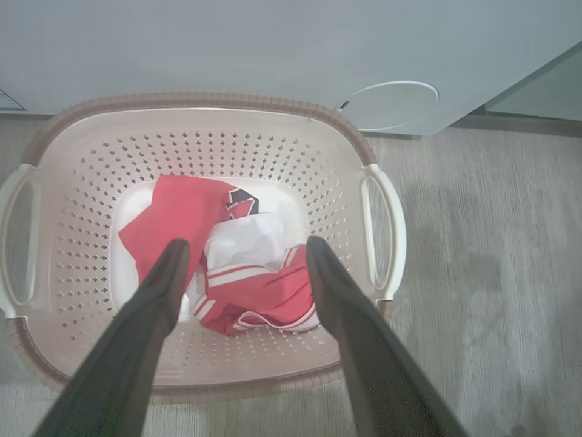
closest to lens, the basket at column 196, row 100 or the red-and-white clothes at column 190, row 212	The basket.
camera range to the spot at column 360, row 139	29 cm.
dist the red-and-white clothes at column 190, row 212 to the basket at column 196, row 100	13 cm.
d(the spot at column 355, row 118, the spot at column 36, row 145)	35 cm.
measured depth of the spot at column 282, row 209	43 cm.
